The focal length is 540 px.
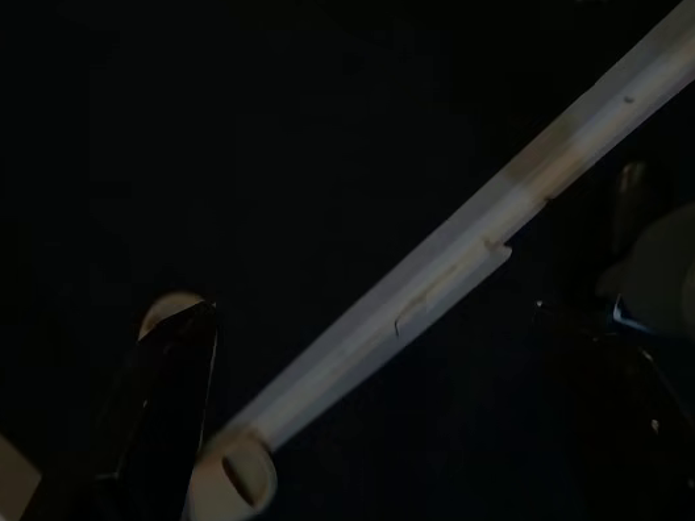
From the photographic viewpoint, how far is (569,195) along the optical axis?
553 millimetres

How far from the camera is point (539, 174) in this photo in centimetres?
54.2

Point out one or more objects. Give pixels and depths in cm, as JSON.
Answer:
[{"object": "pale bar", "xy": [487, 234], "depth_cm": 54.8}]

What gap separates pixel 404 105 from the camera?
560mm

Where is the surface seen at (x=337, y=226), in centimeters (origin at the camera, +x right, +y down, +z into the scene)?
(-1.1, -3.6, 57.6)

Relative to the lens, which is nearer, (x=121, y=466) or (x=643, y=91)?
(x=121, y=466)

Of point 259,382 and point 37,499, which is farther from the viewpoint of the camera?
point 259,382

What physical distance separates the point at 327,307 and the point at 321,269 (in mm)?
42

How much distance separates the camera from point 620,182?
0.543m

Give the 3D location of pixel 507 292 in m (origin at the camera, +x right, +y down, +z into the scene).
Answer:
(0.167, 0.034, 0.561)

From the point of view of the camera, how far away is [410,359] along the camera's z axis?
580 millimetres

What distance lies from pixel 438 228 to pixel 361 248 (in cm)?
8.5

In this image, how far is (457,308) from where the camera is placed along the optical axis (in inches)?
22.25

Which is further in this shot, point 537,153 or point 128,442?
point 537,153

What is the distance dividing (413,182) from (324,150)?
3.97 inches

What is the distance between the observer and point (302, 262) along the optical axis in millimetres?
586

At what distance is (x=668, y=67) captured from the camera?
0.526 meters

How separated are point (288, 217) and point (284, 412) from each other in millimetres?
219
